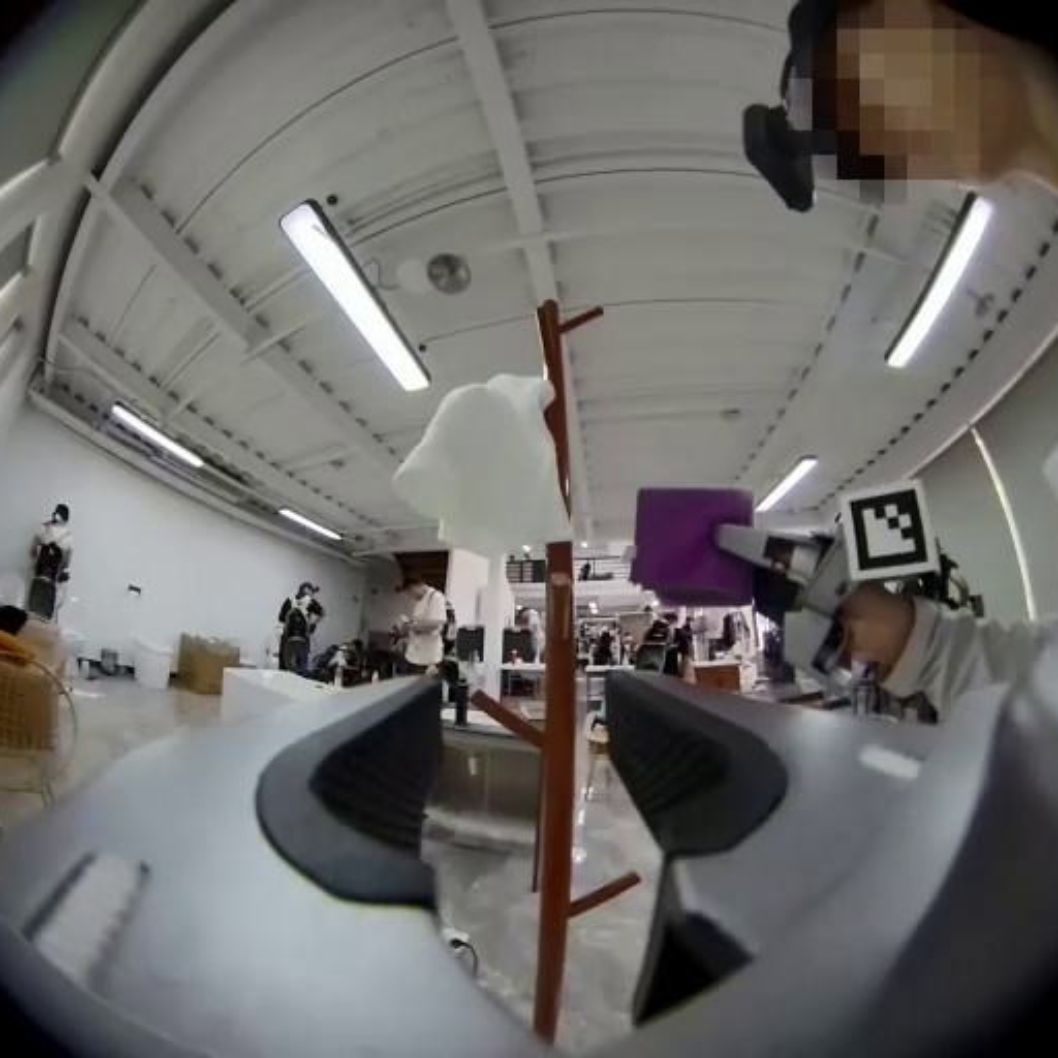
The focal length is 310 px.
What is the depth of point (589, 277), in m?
1.373
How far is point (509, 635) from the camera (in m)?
4.534
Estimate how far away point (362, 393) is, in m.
2.189
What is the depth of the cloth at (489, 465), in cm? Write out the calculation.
True size ≈ 17.0 cm
Opposite edges: (396, 478), (554, 457)
Size in pixels = √((554 − 396)² + (478 − 457)²) = 159 px
Depth = focal length × true size / size in pixels = 310 × 17.0 / 159 = 33.1 cm
